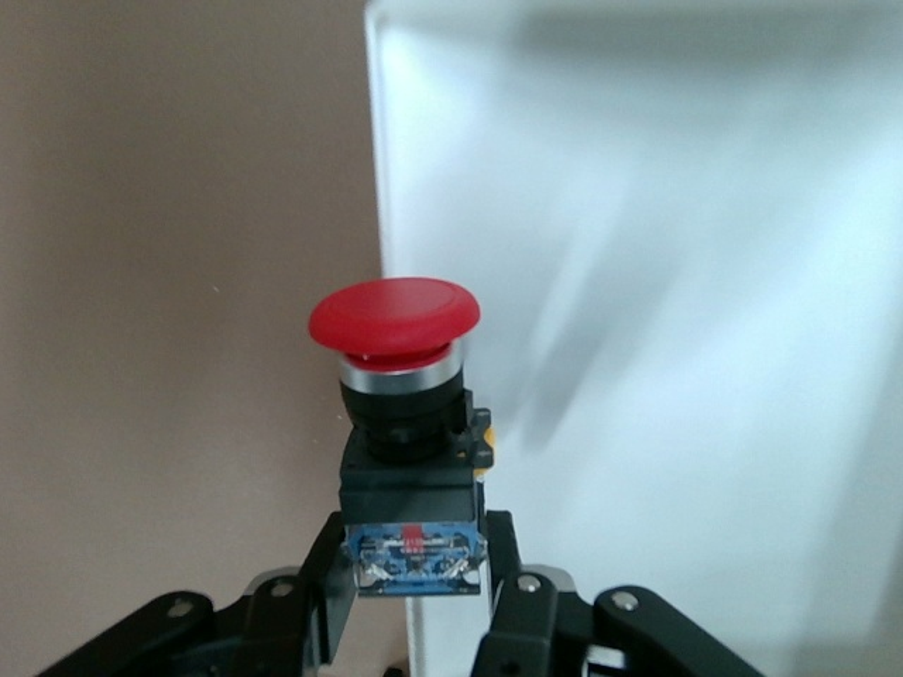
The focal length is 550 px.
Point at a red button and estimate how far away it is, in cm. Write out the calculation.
Position in the image: (392, 323)
Edge pixels: (309, 324), (474, 324)
Size in pixels = 474 − 309 = 165 px
Real size ≈ 3.9 cm
Distance = focal length × real size / size in pixels = 550 × 3.9 / 165 = 13.0 cm
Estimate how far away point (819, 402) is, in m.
0.24
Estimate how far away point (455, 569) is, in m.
0.14
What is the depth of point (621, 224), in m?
0.22
